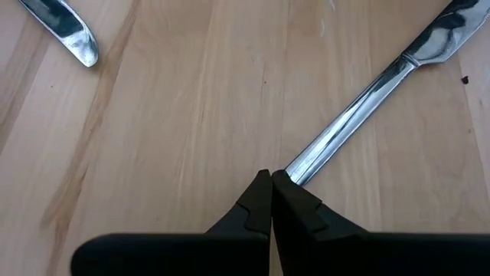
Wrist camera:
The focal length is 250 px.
Q1. If someone said the knife at pixel (462, 18) is to the right of the slim handle at pixel (324, 146) in this photo, would they be wrong?
A1. no

Q2. Someone told to hand over the right one of the knife at pixel (462, 18) and the slim handle at pixel (324, 146), as seen in this photo, gives the knife at pixel (462, 18). Was that wrong?
A2. no

